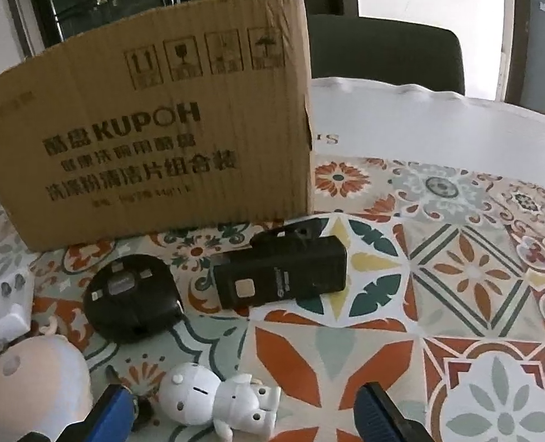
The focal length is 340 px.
Q: Please report the distance between the lens and pixel (405, 294). Tell me briefly.
A: Roughly 18.3 cm from the viewpoint.
Q: Can you tell how far pixel (467, 209) is from the camera? Tell me briefly.
A: 24.6 cm or so.
Q: For this image, determine the depth of pixel (101, 373). Tell me briefly.
A: About 15.2 cm from the camera.
